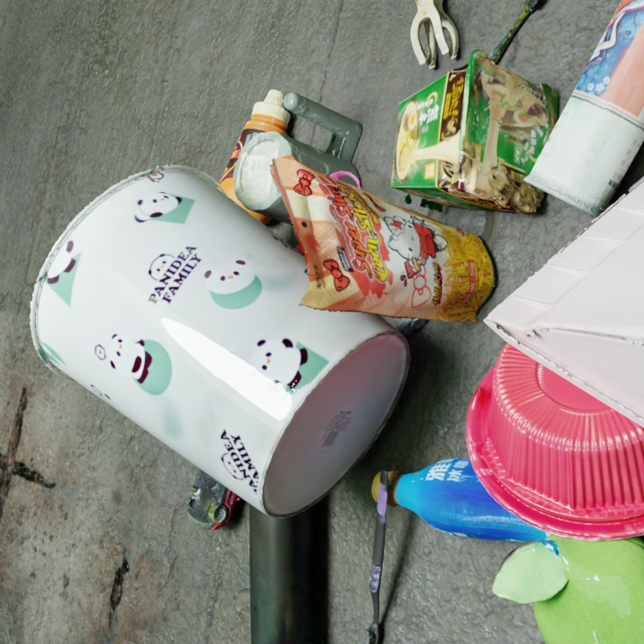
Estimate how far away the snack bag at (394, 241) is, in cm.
67.5
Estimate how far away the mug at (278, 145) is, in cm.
81.5
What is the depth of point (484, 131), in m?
0.655
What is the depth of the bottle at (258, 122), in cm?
88.9
